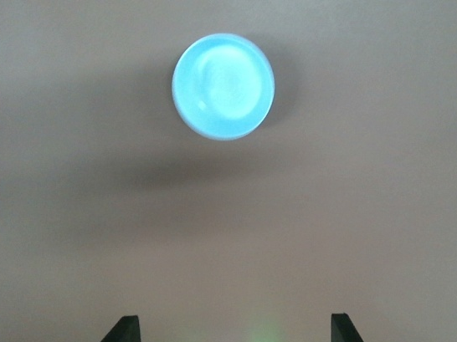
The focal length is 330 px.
Is the blue bowl at [223, 83] at a distance of less than 200 millimeters from the tips of the gripper fingers? Write 1 for yes and 0 for no.
0
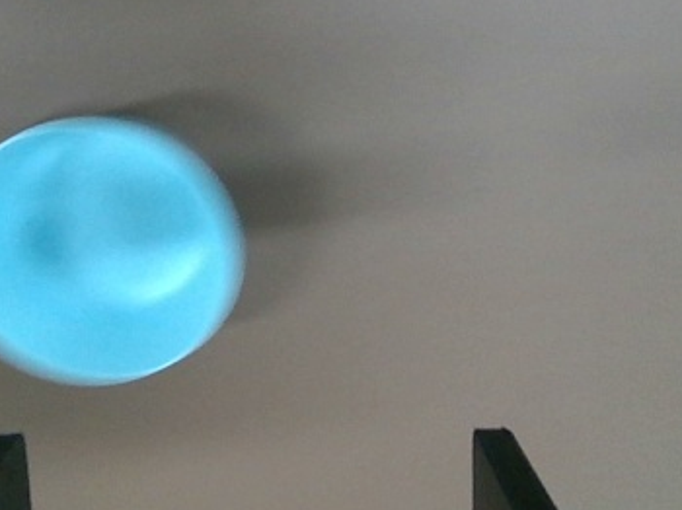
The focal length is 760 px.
Is the blue bowl at [90, 240] at a distance of less than 110 millimeters from the tips of the gripper fingers? Write 1 for yes and 0 for no.
0
